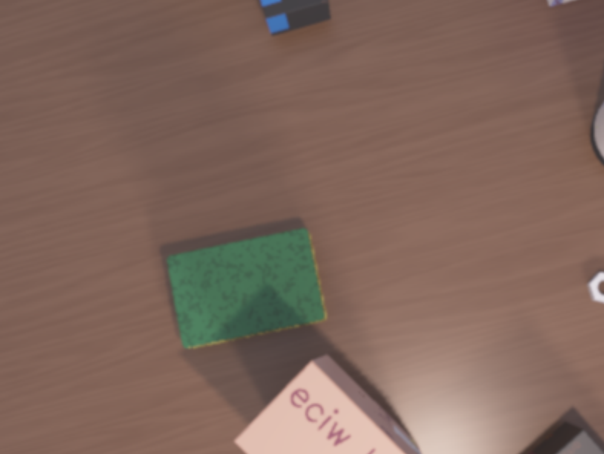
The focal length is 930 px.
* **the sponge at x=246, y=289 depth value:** 65.7 centimetres
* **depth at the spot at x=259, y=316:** 65.4 centimetres
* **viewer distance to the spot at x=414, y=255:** 68.0 centimetres
